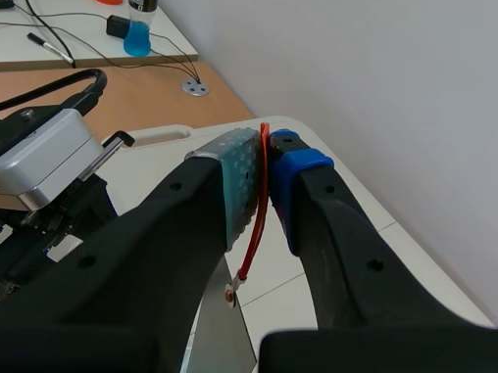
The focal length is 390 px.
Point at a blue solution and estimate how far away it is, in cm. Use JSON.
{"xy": [136, 44], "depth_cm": 102.2}
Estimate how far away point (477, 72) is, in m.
0.59
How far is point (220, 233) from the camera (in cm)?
10.2
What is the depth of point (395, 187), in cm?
74.8
